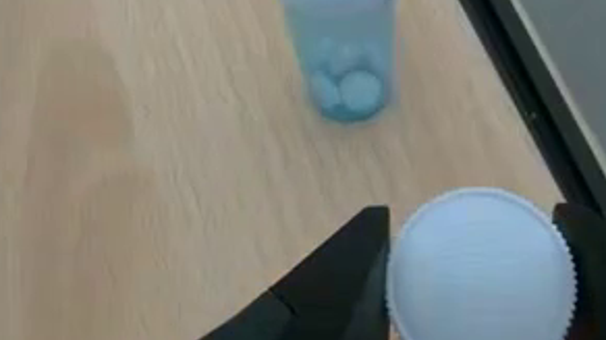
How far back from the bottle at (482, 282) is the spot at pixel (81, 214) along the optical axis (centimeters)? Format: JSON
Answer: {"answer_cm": 8.3}
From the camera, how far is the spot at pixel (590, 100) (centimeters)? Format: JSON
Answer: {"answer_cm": 110.8}
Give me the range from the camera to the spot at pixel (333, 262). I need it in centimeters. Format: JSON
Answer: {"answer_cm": 8.3}
